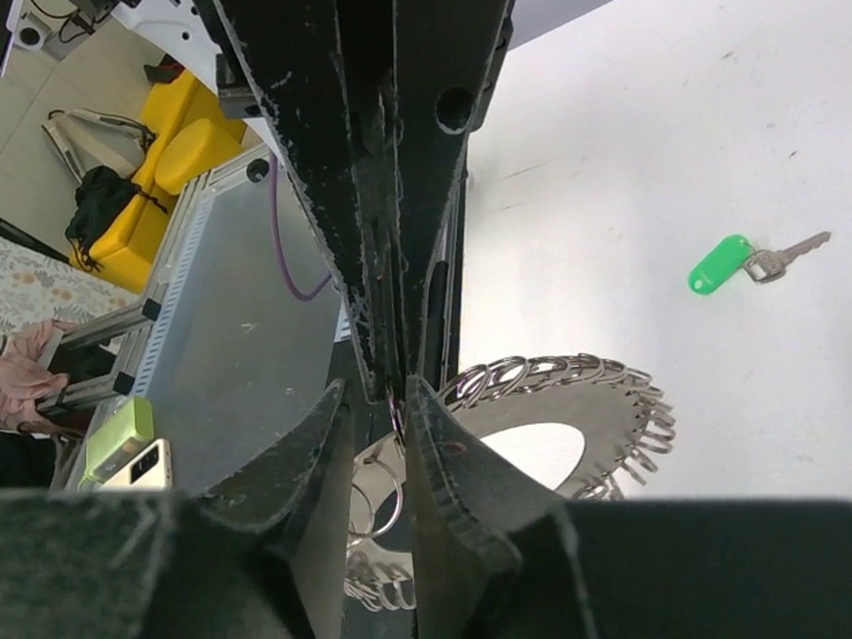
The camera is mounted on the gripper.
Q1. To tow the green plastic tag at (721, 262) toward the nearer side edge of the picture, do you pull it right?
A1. Yes

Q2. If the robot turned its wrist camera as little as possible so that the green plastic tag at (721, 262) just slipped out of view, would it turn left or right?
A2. Left

